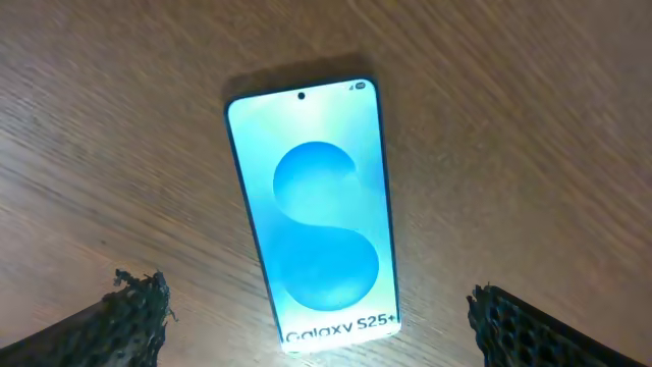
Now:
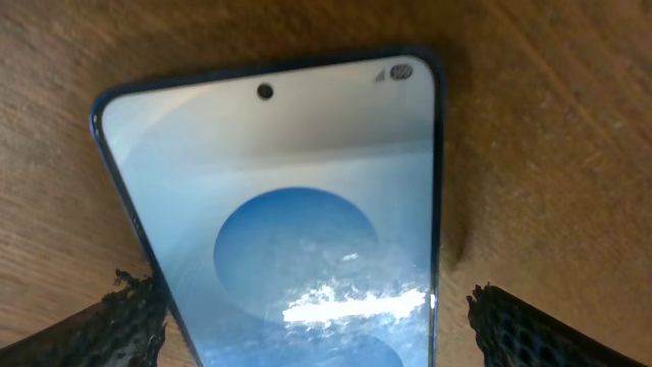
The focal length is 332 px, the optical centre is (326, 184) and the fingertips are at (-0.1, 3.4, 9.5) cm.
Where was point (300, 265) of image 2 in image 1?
[317, 190]
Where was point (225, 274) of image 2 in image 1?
[278, 192]
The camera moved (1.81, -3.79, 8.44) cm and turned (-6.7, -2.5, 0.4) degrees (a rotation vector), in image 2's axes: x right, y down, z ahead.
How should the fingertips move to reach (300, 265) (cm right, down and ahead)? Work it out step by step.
In image 1: (317, 190)
Lens distortion: small
Without the rotation = (317, 190) rotated by (6.7, 2.5, -0.4) degrees = (331, 151)
Parallax in y = 151 - 265 = -114 px
Pixels from centre = 151 - 184 = -33 px
Depth = (focal length × move down - pixels from centre × move ahead) / parallax = (332 × (-3.79) - (-33) × 8.44) / (-114) = (-1258.28 - (-278.52)) / (-114) = -979.76 / (-114) = 8.6 cm
Right of the camera = (x - centre x) × depth / focal length = (300 - 326) × 8.6 / 332 = -0.7 cm
Down from the camera = (y - centre y) × depth / focal length = (265 - 184) × 8.6 / 332 = 2.1 cm
From the fingertips = (right, down, depth) - fingertips = (-0.7, 2.1, 8.6) - (-0.1, 3.4, 9.5) = (-0.6, -1.3, -0.9) cm
Between the fingers? maybe
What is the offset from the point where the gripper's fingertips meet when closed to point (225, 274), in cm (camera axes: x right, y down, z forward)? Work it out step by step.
In image 1: (278, 192)
Lens distortion: small
Without the rotation = (278, 192) rotated by (6.7, 2.5, -0.4) degrees = (292, 153)
Parallax in y = 153 - 274 = -121 px
Pixels from centre = 153 - 184 = -31 px
Depth = (focal length × move down - pixels from centre × move ahead) / parallax = (332 × (-3.79) - (-31) × 8.44) / (-121) = (-1258.28 - (-261.64)) / (-121) = -996.64 / (-121) = 8.2 cm
Right of the camera = (x - centre x) × depth / focal length = (225 - 326) × 8.2 / 332 = -2.5 cm
Down from the camera = (y - centre y) × depth / focal length = (274 - 184) × 8.2 / 332 = 2.2 cm
From the fingertips = (right, down, depth) - fingertips = (-2.5, 2.2, 8.2) - (-0.1, 3.4, 9.5) = (-2.4, -1.2, -1.3) cm
Between the fingers? maybe
